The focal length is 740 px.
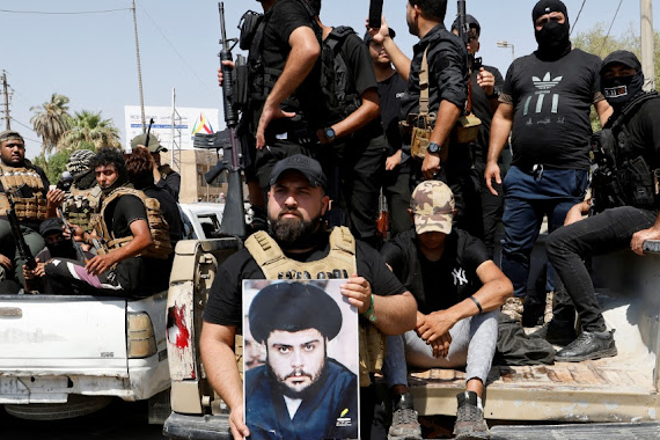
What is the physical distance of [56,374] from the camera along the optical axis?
16.5ft

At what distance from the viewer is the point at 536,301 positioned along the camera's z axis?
15.6ft

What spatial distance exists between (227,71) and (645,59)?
856cm

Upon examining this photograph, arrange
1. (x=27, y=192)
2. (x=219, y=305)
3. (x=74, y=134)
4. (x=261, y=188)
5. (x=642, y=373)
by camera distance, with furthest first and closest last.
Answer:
(x=74, y=134), (x=27, y=192), (x=261, y=188), (x=642, y=373), (x=219, y=305)

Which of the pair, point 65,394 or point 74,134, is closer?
point 65,394

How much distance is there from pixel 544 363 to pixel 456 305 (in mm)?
642

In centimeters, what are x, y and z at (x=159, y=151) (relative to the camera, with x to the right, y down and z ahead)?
(-216, -87, 928)

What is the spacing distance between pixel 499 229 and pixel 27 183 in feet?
13.5

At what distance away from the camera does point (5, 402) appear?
5109mm

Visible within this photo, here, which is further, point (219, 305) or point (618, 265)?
point (618, 265)

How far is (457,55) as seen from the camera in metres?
4.40

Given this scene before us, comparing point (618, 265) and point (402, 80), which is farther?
point (402, 80)

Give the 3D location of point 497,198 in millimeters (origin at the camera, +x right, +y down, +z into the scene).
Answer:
(1140, -147, 5102)

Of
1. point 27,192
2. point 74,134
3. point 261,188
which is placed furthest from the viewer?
point 74,134

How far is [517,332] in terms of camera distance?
3.84 meters

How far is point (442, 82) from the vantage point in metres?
4.36

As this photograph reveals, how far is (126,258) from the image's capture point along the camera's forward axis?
16.8ft

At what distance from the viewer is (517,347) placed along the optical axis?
3.71m

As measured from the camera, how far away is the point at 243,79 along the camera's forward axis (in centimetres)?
418

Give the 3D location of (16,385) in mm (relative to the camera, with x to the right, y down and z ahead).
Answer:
(-2204, 1161, 5141)

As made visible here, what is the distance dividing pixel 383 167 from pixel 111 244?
2080 millimetres

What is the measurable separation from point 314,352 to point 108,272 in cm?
308

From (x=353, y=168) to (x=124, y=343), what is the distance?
1983mm
